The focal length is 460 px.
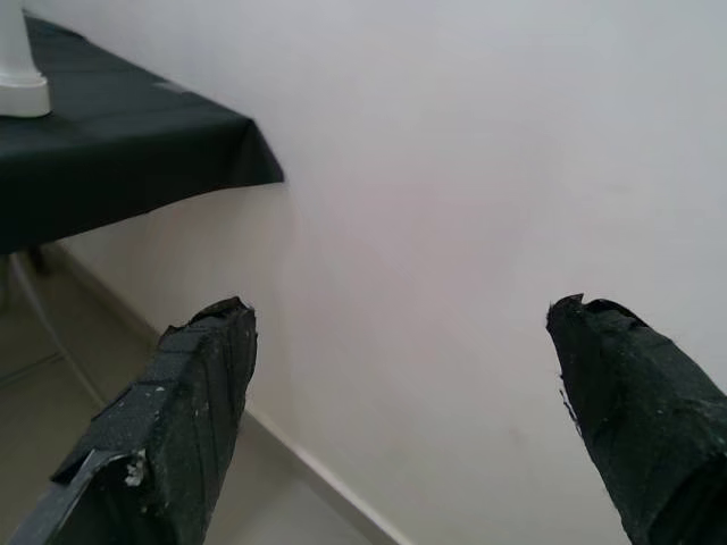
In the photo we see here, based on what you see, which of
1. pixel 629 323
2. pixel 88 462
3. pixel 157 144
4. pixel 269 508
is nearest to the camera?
pixel 88 462

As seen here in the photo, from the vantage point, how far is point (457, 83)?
1.376ft

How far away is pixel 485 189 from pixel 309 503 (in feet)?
2.287

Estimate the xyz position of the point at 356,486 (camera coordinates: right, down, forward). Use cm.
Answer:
(-1.6, 37.5, 78.8)

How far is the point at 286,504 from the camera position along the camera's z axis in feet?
2.772

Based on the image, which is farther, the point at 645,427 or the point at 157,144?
the point at 157,144

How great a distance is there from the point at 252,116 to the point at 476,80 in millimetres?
316

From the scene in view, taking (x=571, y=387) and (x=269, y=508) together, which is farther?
(x=269, y=508)

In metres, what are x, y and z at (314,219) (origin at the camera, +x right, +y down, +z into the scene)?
(-0.067, -0.063, 0.599)

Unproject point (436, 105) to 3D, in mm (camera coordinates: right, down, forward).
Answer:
(68, -156, 439)

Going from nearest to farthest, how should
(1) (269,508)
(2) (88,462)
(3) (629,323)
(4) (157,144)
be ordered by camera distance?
1. (2) (88,462)
2. (3) (629,323)
3. (4) (157,144)
4. (1) (269,508)

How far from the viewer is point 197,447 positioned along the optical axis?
72mm

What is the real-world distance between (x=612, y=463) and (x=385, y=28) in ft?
1.480

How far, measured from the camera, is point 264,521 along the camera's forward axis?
0.810 meters

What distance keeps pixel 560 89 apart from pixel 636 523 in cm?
36.7

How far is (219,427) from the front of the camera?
0.267ft

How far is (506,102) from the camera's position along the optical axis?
1.309ft

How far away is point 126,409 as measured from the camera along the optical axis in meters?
0.064

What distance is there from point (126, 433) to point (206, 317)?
0.035m

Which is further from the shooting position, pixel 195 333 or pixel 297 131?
pixel 297 131

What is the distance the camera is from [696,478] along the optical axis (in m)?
0.061

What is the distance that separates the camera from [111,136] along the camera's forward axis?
50.4cm

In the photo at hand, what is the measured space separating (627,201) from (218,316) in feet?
1.221
